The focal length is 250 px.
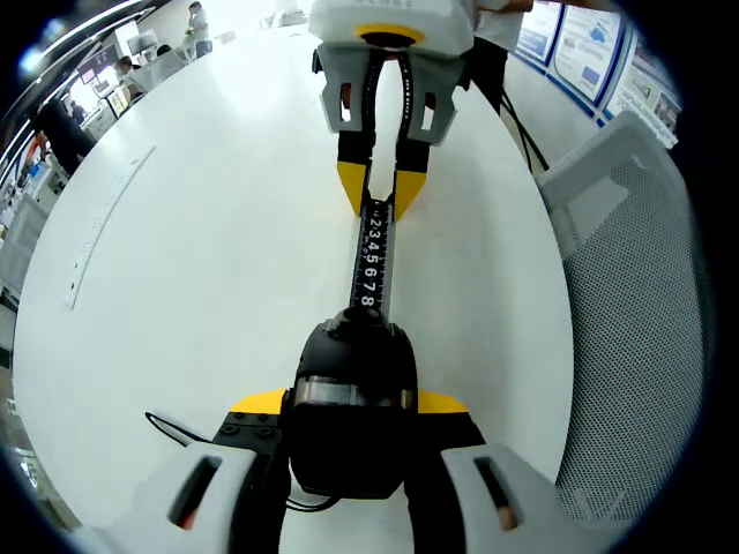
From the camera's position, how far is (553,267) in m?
0.180

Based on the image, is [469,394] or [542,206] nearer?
[469,394]

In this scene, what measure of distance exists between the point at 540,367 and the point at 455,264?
4.41 inches

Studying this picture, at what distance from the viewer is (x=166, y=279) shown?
0.165 metres

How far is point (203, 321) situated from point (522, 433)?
0.834 feet

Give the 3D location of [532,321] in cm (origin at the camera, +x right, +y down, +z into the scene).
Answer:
(14.1, 3.2, 16.0)

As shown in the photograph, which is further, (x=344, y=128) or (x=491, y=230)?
(x=491, y=230)

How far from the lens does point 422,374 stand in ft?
0.478

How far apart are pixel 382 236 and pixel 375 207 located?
0.087ft

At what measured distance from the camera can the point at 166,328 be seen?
0.488 ft

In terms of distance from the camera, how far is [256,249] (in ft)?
0.580

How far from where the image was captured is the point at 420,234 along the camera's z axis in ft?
0.609

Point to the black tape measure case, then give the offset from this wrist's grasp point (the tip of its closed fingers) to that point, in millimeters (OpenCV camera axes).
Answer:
(352, 404), offset (-5, -23, -51)

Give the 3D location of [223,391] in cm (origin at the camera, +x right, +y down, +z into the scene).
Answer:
(-9.2, 7.5, 13.5)

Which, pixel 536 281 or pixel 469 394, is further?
pixel 536 281

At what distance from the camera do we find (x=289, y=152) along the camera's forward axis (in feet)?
0.731

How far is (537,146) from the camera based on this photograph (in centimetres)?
154.1

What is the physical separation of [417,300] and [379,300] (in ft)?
0.103
